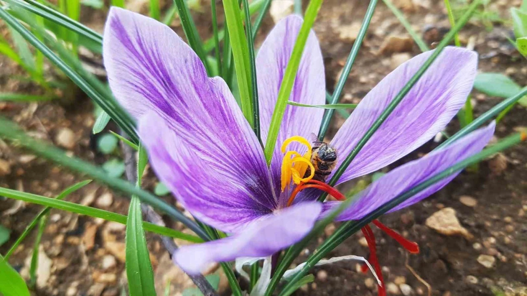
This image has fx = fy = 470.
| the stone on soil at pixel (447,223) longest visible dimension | 1.2 centimetres |
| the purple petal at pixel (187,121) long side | 4.3 centimetres |
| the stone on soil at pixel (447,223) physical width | 0.7 centimetres |
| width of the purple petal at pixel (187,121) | 1.7 centimetres |
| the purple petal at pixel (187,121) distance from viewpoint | 8.4 centimetres |
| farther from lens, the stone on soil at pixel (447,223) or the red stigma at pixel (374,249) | the stone on soil |
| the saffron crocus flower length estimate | 6.4 centimetres |
